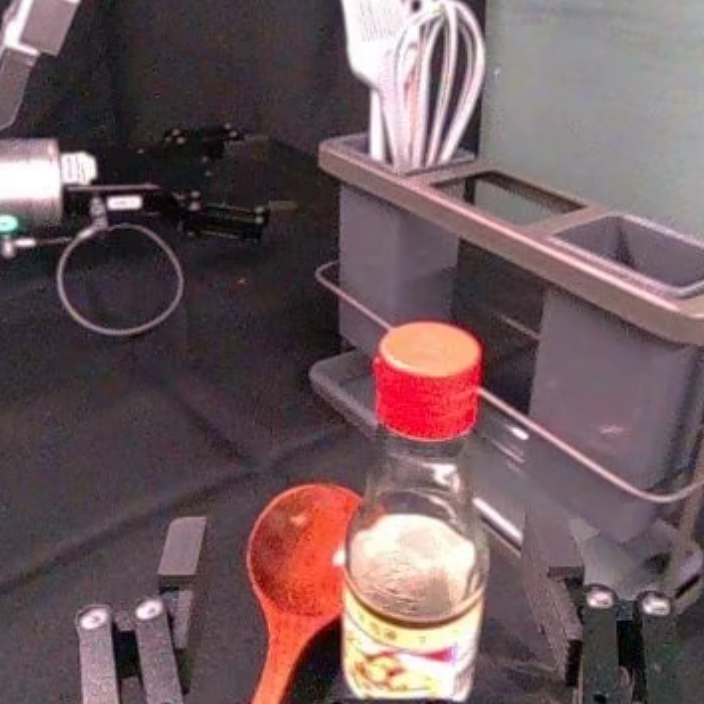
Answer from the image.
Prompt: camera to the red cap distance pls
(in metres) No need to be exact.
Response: 0.22 meters

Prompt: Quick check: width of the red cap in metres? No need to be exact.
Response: 0.03 meters

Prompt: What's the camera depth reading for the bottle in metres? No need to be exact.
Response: 0.22 meters

